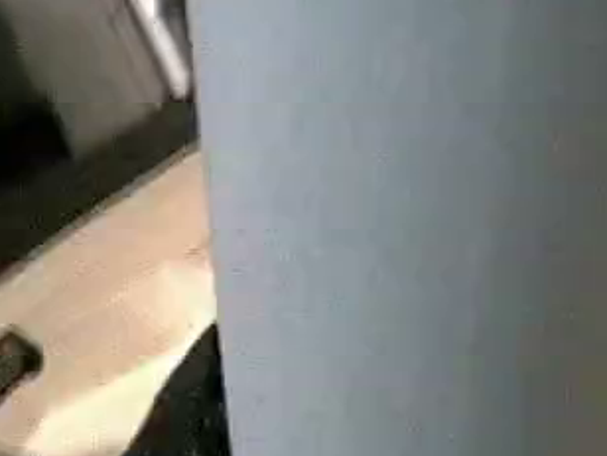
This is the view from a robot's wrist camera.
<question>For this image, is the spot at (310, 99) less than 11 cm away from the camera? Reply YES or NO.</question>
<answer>YES.</answer>
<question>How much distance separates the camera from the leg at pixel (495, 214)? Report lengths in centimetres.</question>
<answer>4.5 cm.</answer>
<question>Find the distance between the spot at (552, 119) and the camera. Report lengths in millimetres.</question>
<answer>43 mm.</answer>
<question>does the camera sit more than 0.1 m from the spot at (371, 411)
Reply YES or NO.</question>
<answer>NO.</answer>
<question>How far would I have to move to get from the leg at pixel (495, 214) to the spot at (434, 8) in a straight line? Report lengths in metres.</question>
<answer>0.012 m.</answer>
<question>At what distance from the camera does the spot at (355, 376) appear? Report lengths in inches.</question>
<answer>2.1 in.</answer>
